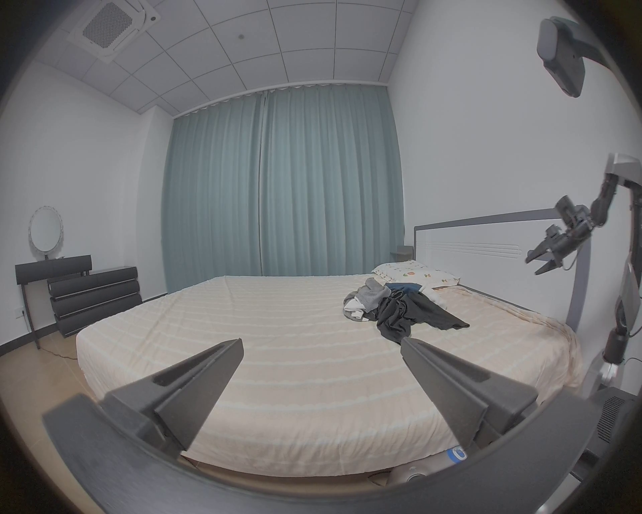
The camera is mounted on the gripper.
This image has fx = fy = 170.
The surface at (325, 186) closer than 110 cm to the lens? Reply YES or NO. NO.
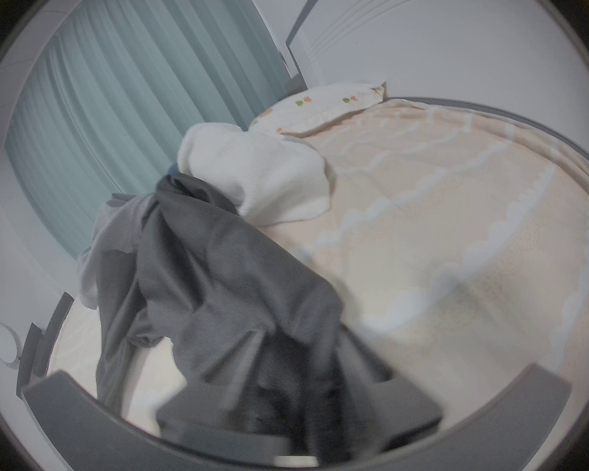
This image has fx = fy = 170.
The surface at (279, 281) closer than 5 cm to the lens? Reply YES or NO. NO.
